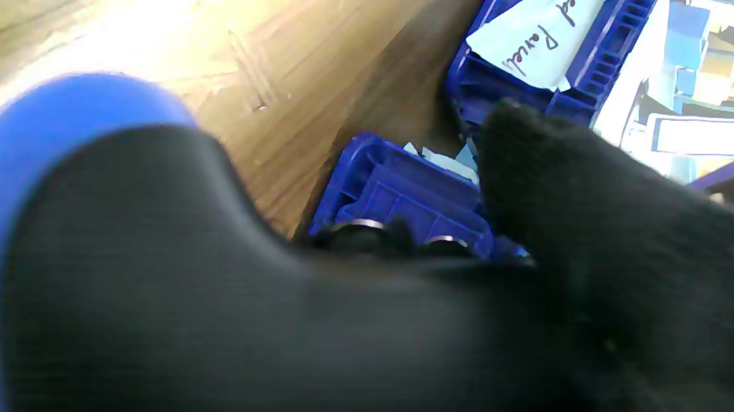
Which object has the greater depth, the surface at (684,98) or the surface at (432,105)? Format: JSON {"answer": "surface at (684,98)"}
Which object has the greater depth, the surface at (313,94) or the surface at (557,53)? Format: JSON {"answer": "surface at (557,53)"}
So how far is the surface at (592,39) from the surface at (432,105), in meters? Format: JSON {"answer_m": 0.151}
